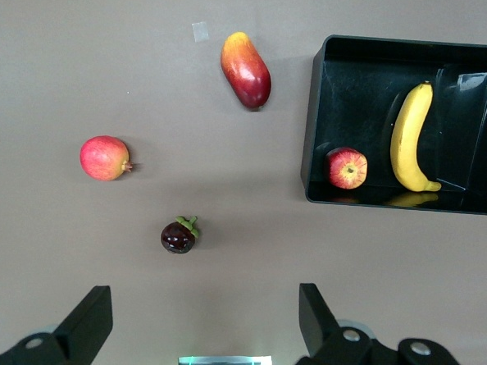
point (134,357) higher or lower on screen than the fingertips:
lower
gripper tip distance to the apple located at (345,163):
40.3 centimetres
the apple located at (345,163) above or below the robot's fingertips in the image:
above
